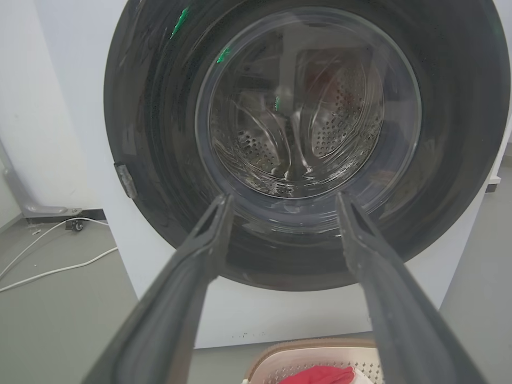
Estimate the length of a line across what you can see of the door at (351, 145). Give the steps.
Actual span ≈ 48.7 cm
Endpoints: (110, 145), (498, 145)
Span in the image = 498 - 110 = 388 px
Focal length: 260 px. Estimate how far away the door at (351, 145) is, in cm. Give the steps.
Distance = focal length × actual span / span in the image = 260 × 48.7 / 388 = 32.6 cm
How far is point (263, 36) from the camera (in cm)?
31.6
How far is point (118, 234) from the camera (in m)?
0.397
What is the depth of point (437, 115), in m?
0.332
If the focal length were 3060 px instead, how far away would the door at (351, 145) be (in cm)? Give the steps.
Distance = focal length × actual span / span in the image = 3060 × 48.7 / 388 = 384.1 cm
